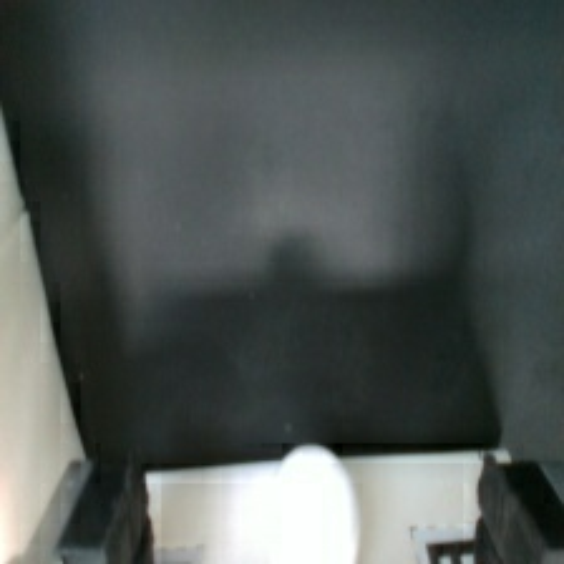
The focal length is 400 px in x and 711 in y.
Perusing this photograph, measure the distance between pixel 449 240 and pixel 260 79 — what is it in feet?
0.15

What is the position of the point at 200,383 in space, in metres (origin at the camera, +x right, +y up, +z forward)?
(-0.021, -0.015, 0.099)

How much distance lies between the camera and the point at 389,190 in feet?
0.28

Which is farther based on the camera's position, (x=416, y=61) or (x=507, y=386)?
(x=507, y=386)

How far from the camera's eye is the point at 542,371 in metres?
0.10

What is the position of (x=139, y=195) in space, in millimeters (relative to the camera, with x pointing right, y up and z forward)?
(-30, 10, 83)

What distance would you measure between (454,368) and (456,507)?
0.02m

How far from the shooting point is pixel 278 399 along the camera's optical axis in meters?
0.10

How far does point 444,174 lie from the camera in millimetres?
84

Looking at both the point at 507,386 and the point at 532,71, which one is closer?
the point at 532,71

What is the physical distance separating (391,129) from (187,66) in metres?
0.04

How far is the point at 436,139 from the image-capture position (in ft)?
0.27

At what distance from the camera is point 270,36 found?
7.4 centimetres

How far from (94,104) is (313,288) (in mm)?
50

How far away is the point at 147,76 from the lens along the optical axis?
0.247 ft

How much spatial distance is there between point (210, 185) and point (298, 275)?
23 mm

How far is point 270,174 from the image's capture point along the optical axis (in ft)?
0.27

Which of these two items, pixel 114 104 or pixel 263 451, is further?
pixel 263 451

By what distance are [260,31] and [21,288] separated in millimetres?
52

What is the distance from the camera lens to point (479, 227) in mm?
89

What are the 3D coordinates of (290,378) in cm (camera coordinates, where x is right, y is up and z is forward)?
(0.1, -1.4, 10.0)
